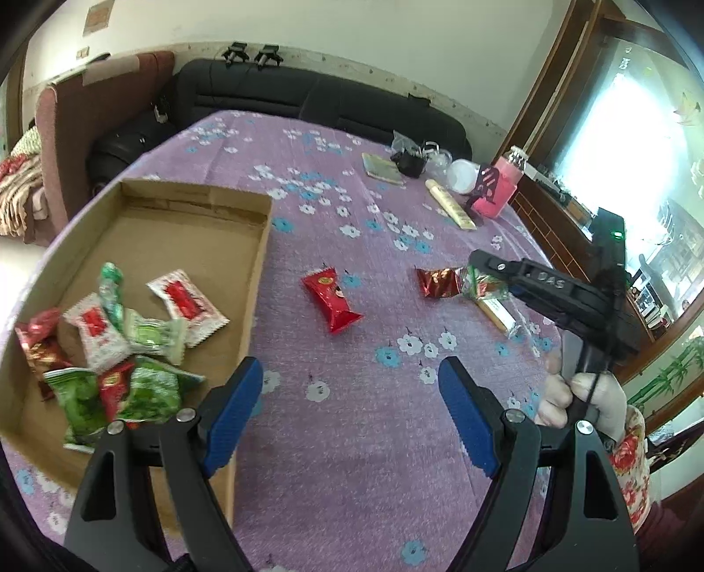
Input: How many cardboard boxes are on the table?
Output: Just one
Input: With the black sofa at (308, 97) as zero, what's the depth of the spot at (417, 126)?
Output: about 170 mm
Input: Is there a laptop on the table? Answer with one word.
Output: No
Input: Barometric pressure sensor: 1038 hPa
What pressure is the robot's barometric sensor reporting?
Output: The barometric sensor reports 1038 hPa.
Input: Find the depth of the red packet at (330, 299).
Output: about 234 mm
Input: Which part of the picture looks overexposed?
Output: The bright glass area on the right is washed out.
